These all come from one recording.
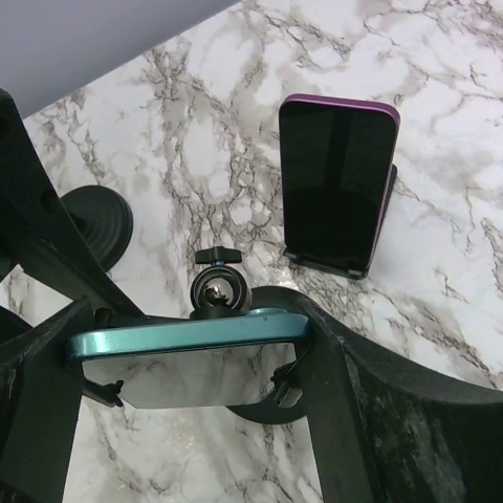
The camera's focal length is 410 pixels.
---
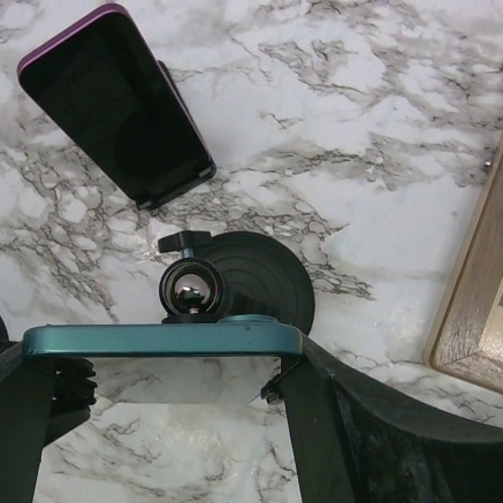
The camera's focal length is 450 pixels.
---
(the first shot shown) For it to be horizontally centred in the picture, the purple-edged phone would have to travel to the left.
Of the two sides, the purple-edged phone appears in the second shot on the left.
